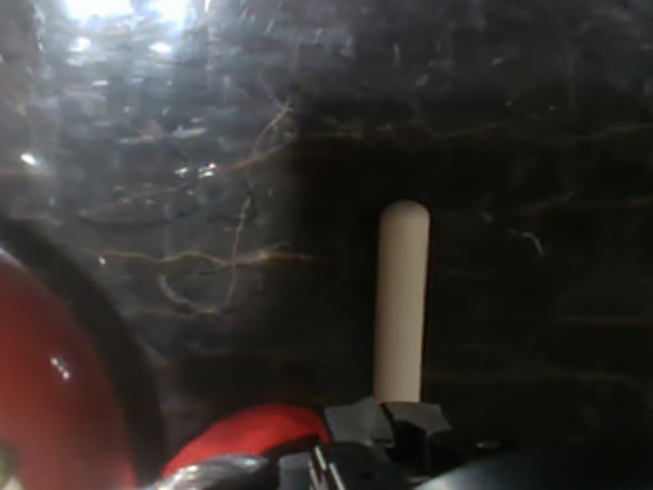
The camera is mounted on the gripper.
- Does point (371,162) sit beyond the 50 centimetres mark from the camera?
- No
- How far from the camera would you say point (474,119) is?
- Point (474,119) sits about 28 centimetres away.
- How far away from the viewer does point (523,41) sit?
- The depth is 28 centimetres.
